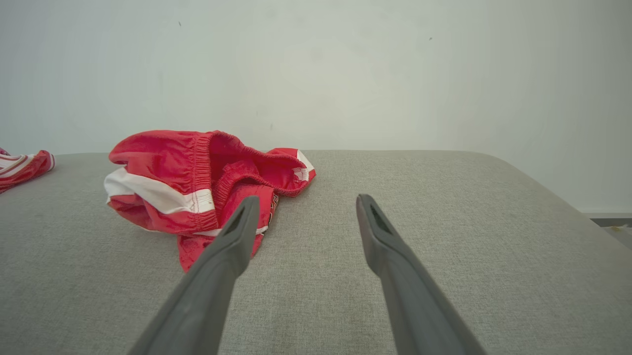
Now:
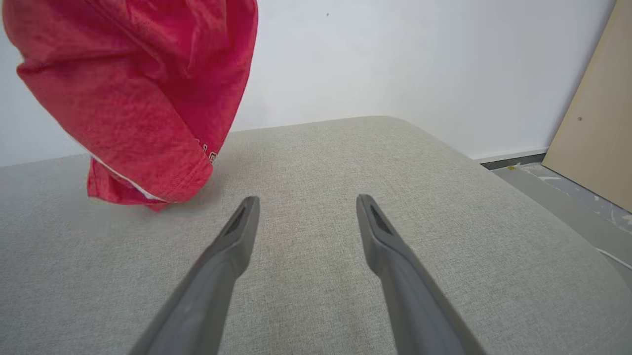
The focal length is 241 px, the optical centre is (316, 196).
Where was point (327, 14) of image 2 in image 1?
[430, 39]
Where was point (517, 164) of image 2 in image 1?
[623, 226]
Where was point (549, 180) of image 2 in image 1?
out of view
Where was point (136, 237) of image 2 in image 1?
hidden
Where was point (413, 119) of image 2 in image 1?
[506, 157]
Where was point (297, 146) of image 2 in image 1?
[390, 179]
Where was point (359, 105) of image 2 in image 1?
[447, 136]
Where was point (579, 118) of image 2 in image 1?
out of view
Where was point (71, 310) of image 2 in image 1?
hidden
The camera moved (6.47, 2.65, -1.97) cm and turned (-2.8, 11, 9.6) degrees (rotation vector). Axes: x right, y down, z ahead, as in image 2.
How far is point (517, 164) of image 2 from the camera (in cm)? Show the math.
In image 1: (623, 226)
Lens distortion: too large to triangulate
Estimated depth ≈ 94.9 cm
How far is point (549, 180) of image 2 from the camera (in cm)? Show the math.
In image 1: out of view, so can't triangulate
Estimated depth ≈ 88.0 cm
